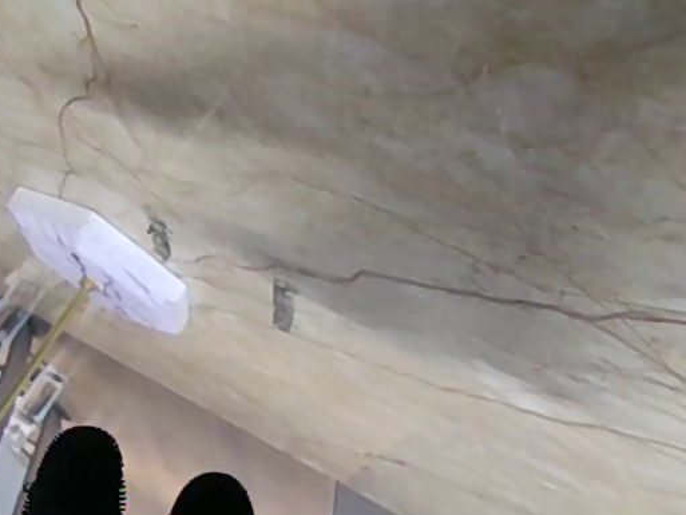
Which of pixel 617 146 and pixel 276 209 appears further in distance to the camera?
pixel 276 209

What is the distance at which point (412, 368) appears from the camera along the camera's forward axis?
256 mm

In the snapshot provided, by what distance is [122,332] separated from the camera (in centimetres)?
50.4

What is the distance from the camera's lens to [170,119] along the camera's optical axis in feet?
0.617

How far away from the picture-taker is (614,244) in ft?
0.476

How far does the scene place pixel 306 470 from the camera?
594 mm

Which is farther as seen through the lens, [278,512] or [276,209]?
[278,512]

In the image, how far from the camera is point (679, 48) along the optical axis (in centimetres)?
10.5

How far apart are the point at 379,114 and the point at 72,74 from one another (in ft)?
0.309

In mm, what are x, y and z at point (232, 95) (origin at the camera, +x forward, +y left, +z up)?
(164, 25, 36)

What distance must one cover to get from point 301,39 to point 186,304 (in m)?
0.208

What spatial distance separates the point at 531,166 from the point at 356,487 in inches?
17.47

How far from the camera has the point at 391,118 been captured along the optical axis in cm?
14.5

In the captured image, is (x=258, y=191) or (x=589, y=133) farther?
(x=258, y=191)

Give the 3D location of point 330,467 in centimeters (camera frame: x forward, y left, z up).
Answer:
(52.8, 1.0, -15.3)

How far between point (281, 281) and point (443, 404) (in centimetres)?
7.5

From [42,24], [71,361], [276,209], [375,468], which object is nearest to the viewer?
[42,24]

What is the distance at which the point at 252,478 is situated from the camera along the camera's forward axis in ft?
1.961

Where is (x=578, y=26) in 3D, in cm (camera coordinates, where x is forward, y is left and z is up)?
(10.8, -3.0, 3.0)

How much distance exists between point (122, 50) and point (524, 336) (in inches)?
4.77

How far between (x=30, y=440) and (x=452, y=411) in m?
0.521

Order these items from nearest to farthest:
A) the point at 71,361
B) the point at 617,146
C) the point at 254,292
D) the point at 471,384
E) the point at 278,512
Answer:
the point at 617,146
the point at 471,384
the point at 254,292
the point at 278,512
the point at 71,361

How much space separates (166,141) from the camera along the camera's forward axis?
200 mm
